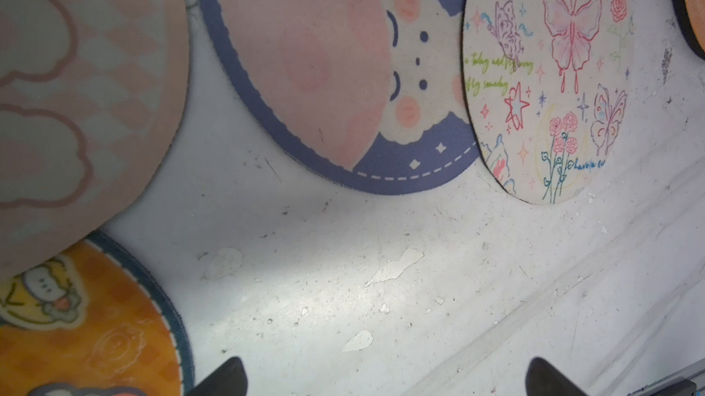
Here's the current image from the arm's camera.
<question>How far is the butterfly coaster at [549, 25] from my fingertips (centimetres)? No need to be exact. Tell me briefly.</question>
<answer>It measures 22 centimetres.</answer>
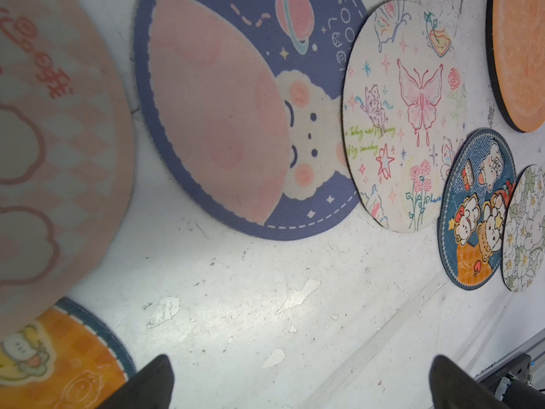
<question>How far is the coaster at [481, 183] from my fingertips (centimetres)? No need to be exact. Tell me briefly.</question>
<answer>It measures 31 centimetres.</answer>
